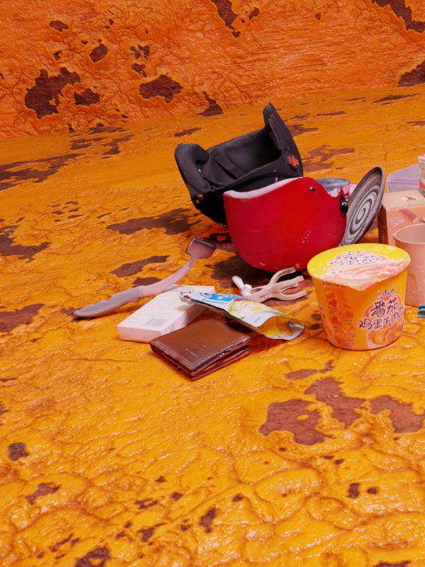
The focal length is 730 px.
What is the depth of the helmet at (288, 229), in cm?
124.4
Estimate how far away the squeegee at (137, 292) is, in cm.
117.9
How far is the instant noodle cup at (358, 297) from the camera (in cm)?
99.6
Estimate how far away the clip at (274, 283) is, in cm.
115.1
